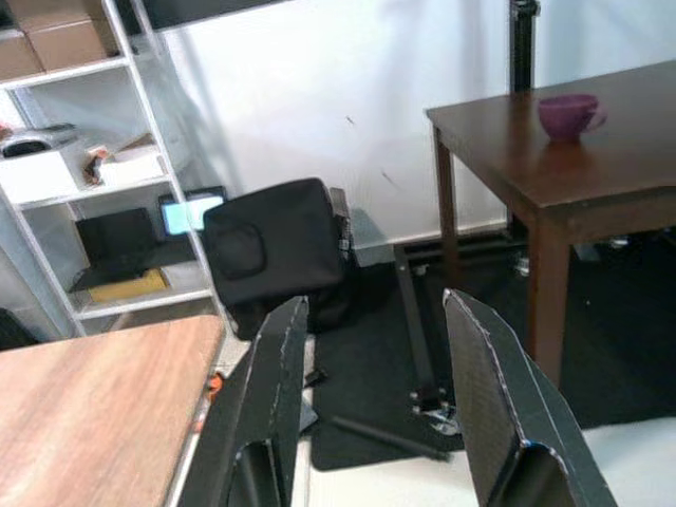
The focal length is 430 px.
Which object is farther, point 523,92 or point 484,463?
point 523,92

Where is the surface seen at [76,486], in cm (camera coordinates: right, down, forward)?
(-17.6, 15.5, 28.5)

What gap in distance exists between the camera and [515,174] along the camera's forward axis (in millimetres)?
594

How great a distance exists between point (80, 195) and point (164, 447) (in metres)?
1.145

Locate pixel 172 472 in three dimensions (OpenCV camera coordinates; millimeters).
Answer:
(-111, 143, 280)

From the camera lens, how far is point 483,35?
1.298m

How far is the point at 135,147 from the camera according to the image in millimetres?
1220

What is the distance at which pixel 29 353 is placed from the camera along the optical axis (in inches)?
16.96

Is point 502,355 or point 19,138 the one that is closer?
point 502,355

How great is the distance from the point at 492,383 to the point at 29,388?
0.446 meters

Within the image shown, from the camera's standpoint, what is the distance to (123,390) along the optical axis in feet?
1.171

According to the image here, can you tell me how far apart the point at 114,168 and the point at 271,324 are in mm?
1289

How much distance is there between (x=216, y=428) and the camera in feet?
0.227

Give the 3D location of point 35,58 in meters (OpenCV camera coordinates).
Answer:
(-0.789, -0.500, 1.105)

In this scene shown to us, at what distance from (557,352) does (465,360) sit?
62.6 cm

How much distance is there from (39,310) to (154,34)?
889 millimetres

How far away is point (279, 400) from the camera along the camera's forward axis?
73 mm

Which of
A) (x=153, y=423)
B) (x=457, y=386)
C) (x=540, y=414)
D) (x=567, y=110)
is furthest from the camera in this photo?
(x=567, y=110)

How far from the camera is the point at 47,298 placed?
131.7 centimetres

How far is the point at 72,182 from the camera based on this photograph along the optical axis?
3.923ft

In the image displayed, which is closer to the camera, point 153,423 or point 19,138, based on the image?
point 153,423

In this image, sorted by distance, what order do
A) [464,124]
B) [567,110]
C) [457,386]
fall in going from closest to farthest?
[457,386] < [567,110] < [464,124]

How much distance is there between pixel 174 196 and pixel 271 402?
4.901ft
